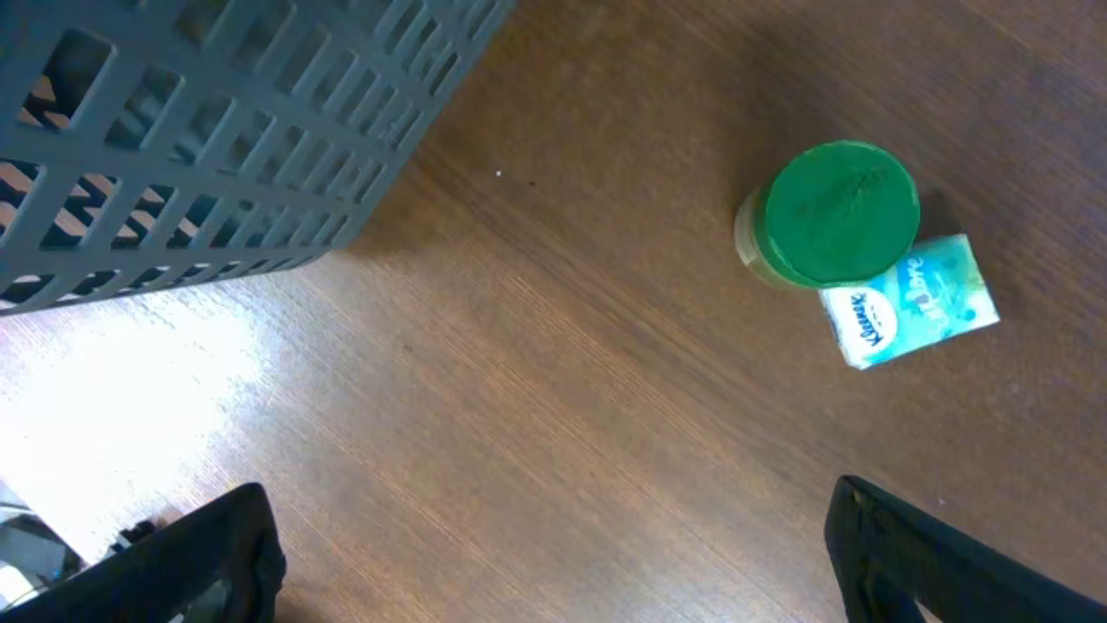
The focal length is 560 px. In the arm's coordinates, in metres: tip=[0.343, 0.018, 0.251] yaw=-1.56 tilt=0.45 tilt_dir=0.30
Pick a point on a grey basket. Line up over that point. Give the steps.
Grey basket: at (217, 120)
Going straight down, the gripper lands at: (611, 358)
Offset right in the picture ≈ -0.126 m
Offset up in the picture ≈ 0.095 m
Picture right, in the arm's axes = (cos(yaw), sin(yaw)) = (cos(-1.56), sin(-1.56)) = (0.011, -1.000)
Picture up, in the arm's axes = (-sin(yaw), cos(yaw)) = (1.000, 0.011)
Move = offset right × picture right + offset up × picture up = -0.126 × (0.011, -1.000) + 0.095 × (1.000, 0.011) = (0.094, 0.127) m
New position = tip + move = (0.343, 0.018) + (0.094, 0.127) = (0.437, 0.145) m
Distance to move = √(0.094² + 0.127²) = 0.158 m
Lined up already (within 0.02 m)? 0.158 ≥ 0.02, so no
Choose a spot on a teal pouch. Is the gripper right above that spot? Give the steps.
Teal pouch: at (924, 303)
Going straight down, the gripper lands at: (611, 358)
Offset right in the picture ≈ 0.167 m
Offset up in the picture ≈ 0.036 m
Picture right, in the arm's axes = (cos(yaw), sin(yaw)) = (cos(-1.56), sin(-1.56)) = (0.011, -1.000)
Picture up, in the arm's axes = (-sin(yaw), cos(yaw)) = (1.000, 0.011)
Move = offset right × picture right + offset up × picture up = 0.167 × (0.011, -1.000) + 0.036 × (1.000, 0.011) = (0.038, -0.167) m
New position = tip + move = (0.343, 0.018) + (0.038, -0.167) = (0.381, -0.149) m
Distance to move = √(0.038² + (-0.167)²) = 0.171 m
Lined up (within 0.02 m)? 0.171 ≥ 0.02, so no
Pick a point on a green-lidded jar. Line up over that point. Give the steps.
Green-lidded jar: at (827, 224)
Going straight down, the gripper lands at: (611, 358)
Offset right in the picture ≈ 0.100 m
Offset up in the picture ≈ 0.072 m
Picture right, in the arm's axes = (cos(yaw), sin(yaw)) = (cos(-1.56), sin(-1.56)) = (0.011, -1.000)
Picture up, in the arm's axes = (-sin(yaw), cos(yaw)) = (1.000, 0.011)
Move = offset right × picture right + offset up × picture up = 0.100 × (0.011, -1.000) + 0.072 × (1.000, 0.011) = (0.073, -0.099) m
New position = tip + move = (0.343, 0.018) + (0.073, -0.099) = (0.416, -0.081) m
Distance to move = √(0.073² + (-0.099)²) = 0.123 m
Lined up already (within 0.02 m)? 0.123 ≥ 0.02, so no
